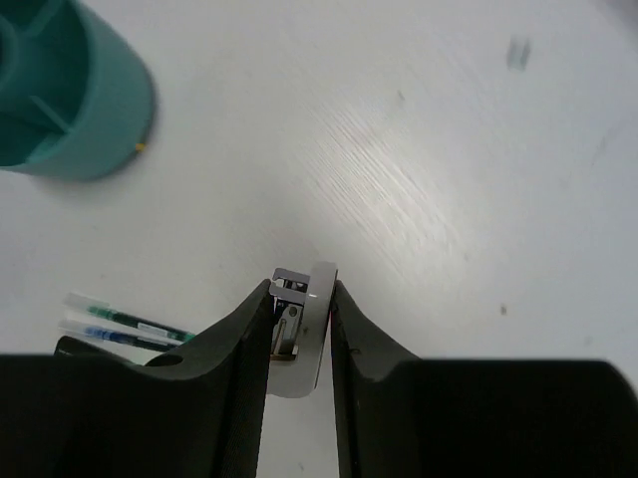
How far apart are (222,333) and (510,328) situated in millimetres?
316

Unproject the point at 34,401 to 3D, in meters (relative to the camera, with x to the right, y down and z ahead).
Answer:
(-0.023, 0.013, 0.031)

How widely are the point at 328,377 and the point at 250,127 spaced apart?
24.3cm

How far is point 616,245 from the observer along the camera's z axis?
329 millimetres

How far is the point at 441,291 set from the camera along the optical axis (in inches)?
13.64

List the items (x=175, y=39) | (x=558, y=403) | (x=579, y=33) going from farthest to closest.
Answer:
(x=175, y=39), (x=579, y=33), (x=558, y=403)

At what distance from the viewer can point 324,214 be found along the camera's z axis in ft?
1.174

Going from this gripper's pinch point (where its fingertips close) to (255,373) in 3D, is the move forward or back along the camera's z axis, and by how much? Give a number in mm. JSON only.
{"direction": "back", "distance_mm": 47}

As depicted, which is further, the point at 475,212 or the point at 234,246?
the point at 234,246

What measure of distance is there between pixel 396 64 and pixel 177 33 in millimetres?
211

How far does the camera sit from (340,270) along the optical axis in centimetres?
35.7

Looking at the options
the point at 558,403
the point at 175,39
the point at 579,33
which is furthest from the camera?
the point at 175,39

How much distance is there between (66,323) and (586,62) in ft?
1.774

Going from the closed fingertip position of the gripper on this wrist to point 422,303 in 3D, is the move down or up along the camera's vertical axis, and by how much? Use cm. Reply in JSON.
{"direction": "down", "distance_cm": 3.5}

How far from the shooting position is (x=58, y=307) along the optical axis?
0.389 m

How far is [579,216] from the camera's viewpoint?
0.333 meters

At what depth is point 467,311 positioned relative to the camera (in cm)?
34.4

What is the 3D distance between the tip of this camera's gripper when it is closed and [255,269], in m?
0.223

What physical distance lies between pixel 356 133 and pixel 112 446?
34.2 centimetres

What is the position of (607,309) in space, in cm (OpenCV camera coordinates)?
(24.7, 5.5, 33.0)

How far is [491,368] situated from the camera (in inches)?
1.31

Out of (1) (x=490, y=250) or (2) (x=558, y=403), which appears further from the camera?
(1) (x=490, y=250)

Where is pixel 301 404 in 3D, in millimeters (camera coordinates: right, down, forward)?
(-16, 148, 361)

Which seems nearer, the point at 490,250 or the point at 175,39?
the point at 490,250

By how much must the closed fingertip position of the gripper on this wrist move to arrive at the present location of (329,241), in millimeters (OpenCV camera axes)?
(16, -20, 208)

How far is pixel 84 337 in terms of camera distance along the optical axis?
1.262 feet

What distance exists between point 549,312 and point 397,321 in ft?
0.431
